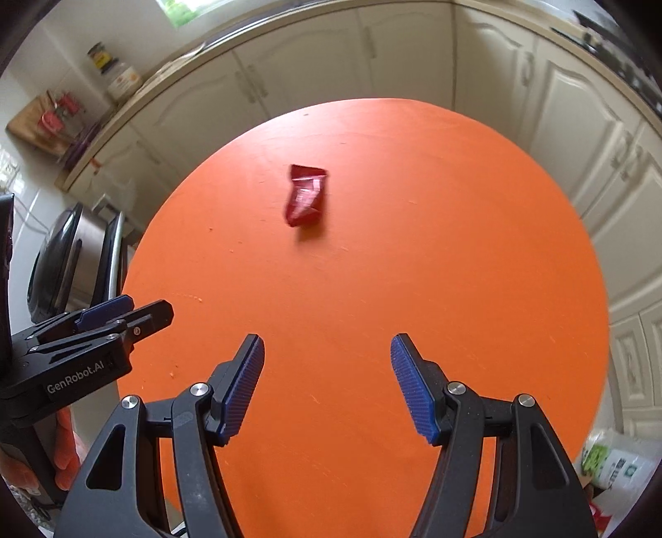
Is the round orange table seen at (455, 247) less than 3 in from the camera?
Nope
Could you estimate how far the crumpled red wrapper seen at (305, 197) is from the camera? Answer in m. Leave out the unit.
0.222
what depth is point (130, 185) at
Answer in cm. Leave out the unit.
80.9
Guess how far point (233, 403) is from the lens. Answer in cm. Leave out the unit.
7.4
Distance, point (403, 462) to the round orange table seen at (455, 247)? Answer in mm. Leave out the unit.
163
